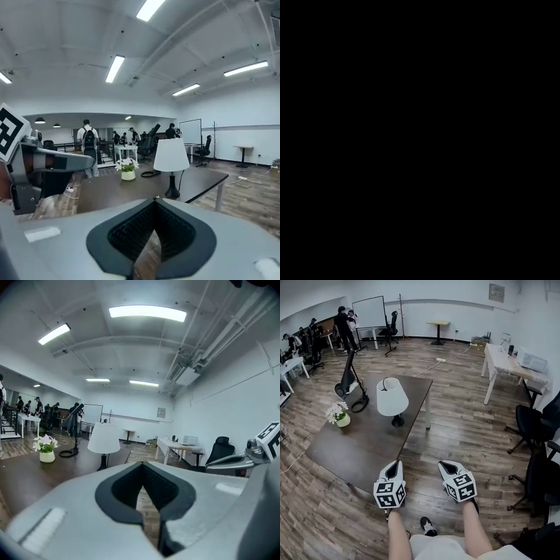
Can you measure the point at 69,98 to the lamp seen at 170,156?
A. 8.2 meters B. 28.7 meters C. 15.4 meters D. 4.4 meters
Answer: D
From this vantage point, how far off is the lamp seen at 170,156?
A. 0.9 meters B. 0.5 meters
Answer: B
Estimate how far the point at 123,125 lies from the point at 83,189 in the physical scene.
A. 8.5 meters B. 4.7 meters
Answer: B
From the camera, how far is the point at 83,189?
A. 0.4 meters B. 0.8 meters C. 1.5 meters D. 0.2 meters
Answer: B
Tell me if the point at 123,125 is farther away than the point at 69,98.
A. Yes B. No
Answer: A
Depth to the point at 224,137, please.
A. 1.6 meters B. 3.3 meters C. 7.0 meters
Answer: B
